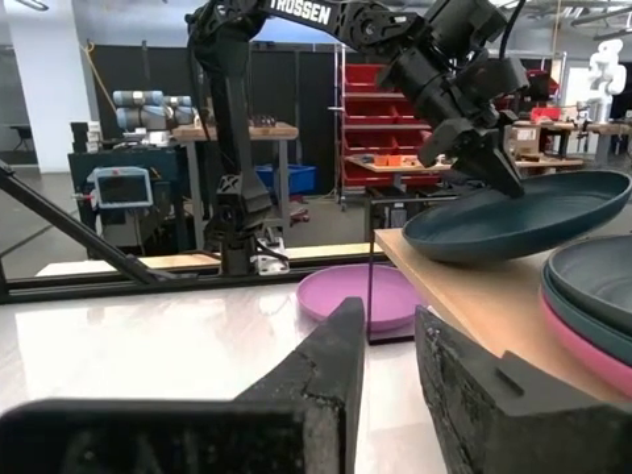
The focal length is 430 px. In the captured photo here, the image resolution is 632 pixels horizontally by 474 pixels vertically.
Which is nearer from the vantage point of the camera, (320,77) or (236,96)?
(236,96)

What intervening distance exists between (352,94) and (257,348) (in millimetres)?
3273

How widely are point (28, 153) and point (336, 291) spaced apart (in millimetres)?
5488

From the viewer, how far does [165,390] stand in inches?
18.12

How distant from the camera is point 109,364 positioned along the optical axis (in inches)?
19.90

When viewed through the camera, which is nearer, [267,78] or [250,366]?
[250,366]

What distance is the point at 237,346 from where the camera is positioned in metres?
0.535

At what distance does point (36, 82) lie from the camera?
4787mm

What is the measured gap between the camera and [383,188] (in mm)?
3224

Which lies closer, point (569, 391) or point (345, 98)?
point (569, 391)

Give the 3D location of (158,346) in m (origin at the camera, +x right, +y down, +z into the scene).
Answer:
(-0.195, 0.137, 0.539)

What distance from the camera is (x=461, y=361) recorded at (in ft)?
0.230

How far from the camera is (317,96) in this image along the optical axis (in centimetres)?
373.9

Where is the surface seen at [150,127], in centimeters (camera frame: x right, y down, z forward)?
(-97.4, -65.1, 257.6)

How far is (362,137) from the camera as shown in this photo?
3.600 m

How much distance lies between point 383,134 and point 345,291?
3128mm

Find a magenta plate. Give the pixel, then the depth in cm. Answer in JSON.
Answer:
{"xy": [616, 368], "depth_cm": 16.9}

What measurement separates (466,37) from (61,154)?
5443 millimetres
